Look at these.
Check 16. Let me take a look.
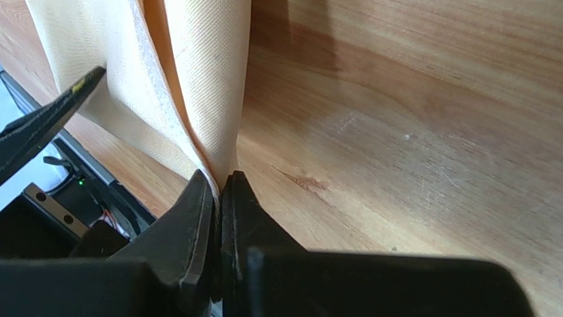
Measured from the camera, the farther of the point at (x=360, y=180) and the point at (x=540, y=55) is the point at (x=360, y=180).
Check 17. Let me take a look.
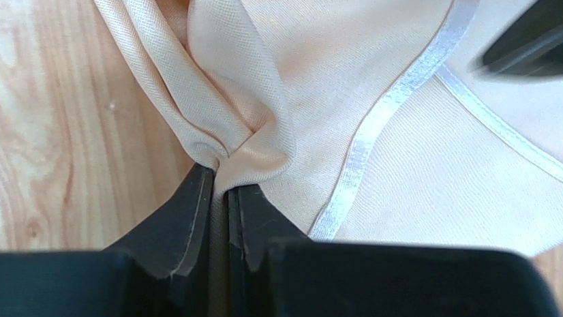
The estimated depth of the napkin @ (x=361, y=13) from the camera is 170 mm.
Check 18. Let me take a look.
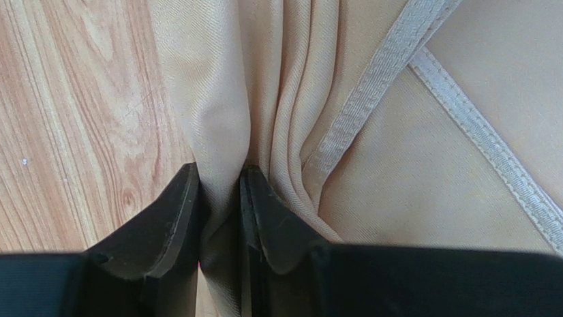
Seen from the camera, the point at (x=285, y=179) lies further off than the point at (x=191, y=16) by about 22 mm.
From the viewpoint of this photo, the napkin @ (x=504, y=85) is 148 mm away.
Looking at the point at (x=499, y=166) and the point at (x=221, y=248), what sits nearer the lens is the point at (x=221, y=248).
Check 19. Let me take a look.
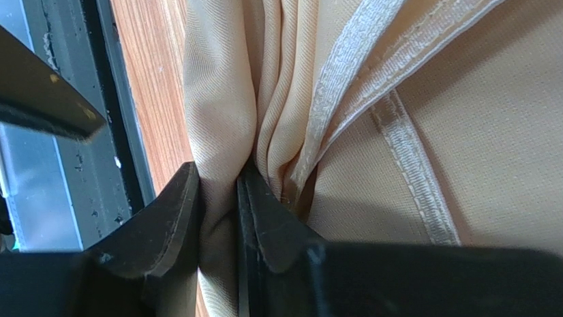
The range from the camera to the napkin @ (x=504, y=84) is 91 mm.
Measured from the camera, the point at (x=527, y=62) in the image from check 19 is 87 mm away.
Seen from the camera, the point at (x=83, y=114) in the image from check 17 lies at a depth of 132 mm.
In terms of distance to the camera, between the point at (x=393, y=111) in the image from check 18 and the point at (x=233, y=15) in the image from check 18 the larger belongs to the point at (x=393, y=111) in the image from check 18.
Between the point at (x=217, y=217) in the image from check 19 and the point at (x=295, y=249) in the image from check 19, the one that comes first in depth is the point at (x=295, y=249) in the image from check 19.
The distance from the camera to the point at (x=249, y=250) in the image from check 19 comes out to 80 mm.
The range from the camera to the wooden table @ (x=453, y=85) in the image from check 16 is 102 mm.
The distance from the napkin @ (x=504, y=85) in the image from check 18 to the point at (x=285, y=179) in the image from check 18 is 75 mm.
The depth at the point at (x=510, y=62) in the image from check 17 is 93 mm.
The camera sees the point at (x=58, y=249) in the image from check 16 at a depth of 232 mm.
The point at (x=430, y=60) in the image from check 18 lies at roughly 142 mm from the camera.
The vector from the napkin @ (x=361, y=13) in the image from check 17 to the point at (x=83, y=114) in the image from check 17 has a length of 109 mm.
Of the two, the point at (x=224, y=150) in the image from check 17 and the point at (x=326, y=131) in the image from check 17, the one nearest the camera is the point at (x=224, y=150) in the image from check 17.
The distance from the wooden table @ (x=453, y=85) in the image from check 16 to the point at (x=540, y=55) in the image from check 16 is 19 mm.
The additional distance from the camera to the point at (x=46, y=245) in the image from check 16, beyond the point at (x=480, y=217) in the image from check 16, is 105 mm.
